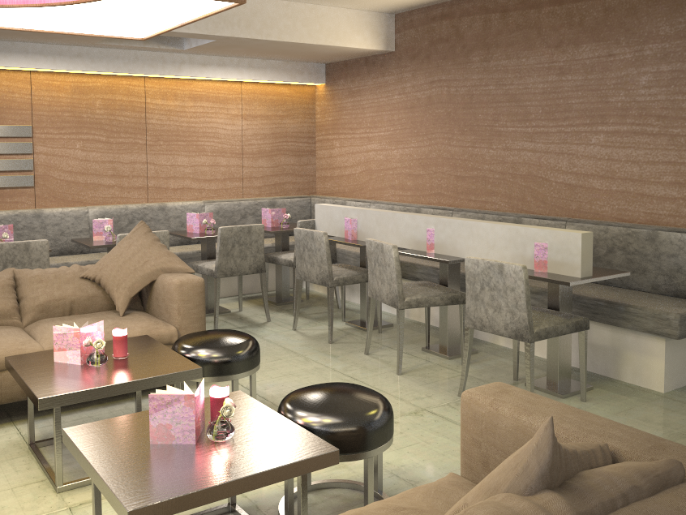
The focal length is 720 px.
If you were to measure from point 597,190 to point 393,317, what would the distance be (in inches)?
72.3

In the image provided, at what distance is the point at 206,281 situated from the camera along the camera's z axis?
5806 mm

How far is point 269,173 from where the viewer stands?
7.11m

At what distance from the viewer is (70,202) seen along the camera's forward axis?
19.8 ft

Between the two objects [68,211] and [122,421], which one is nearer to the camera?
[122,421]

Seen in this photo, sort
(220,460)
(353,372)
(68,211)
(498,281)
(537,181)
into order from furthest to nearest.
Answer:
(68,211), (537,181), (353,372), (498,281), (220,460)

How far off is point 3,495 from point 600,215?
375 cm

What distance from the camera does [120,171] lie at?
6.24 meters

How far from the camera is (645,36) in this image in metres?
4.33

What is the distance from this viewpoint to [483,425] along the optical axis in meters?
2.05

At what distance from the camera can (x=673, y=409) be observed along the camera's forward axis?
3.73m

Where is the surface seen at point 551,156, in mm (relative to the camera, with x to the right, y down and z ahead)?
(1452, -707, 4987)

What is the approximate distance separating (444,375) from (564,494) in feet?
9.32

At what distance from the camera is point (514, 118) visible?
5.22 m

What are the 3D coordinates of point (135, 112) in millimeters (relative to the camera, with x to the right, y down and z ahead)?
(-1841, -1287, 6245)

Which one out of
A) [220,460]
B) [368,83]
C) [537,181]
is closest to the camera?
[220,460]

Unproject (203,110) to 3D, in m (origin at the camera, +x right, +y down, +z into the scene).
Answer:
(-1.31, -1.38, 6.62)

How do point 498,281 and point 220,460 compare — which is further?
point 498,281

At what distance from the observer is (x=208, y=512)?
265 cm

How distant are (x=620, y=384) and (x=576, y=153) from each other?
5.14 feet

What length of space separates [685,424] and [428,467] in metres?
1.36

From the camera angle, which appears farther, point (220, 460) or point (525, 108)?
point (525, 108)

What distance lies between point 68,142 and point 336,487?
4.26 m
